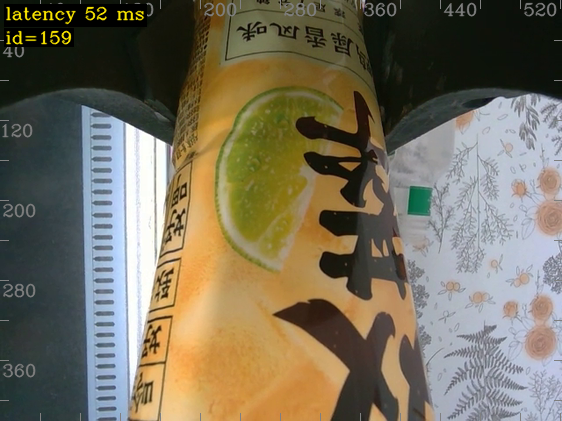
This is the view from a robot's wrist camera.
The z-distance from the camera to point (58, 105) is 33.3 cm.
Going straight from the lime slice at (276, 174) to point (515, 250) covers 42.7 cm.
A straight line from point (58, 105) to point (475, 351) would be 51.7 cm long.
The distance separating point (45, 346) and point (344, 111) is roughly 40.1 cm.
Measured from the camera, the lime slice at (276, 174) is 6.2 cm away.
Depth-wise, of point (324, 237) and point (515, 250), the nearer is point (324, 237).
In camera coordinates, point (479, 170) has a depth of 38.2 cm.
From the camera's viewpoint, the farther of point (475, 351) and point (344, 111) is point (475, 351).
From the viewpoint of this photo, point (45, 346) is 34.1 cm away.
